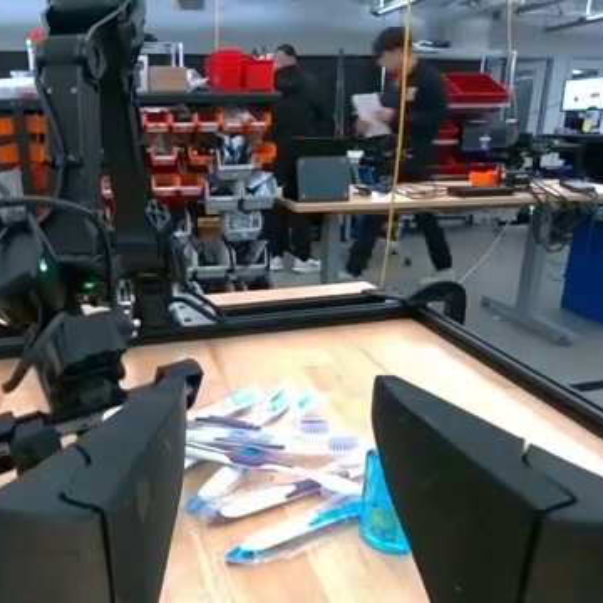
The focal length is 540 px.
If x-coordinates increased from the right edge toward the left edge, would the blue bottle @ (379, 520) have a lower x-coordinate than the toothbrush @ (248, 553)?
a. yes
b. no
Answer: a
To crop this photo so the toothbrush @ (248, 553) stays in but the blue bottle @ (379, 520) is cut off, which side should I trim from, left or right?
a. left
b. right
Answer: b
